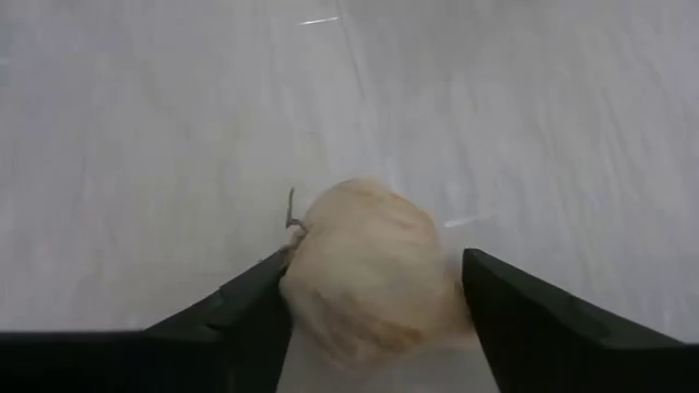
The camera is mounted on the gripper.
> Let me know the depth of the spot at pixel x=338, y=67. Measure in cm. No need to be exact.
13
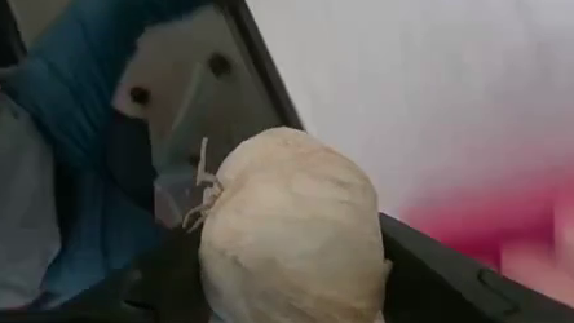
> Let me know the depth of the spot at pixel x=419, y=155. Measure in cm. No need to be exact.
21
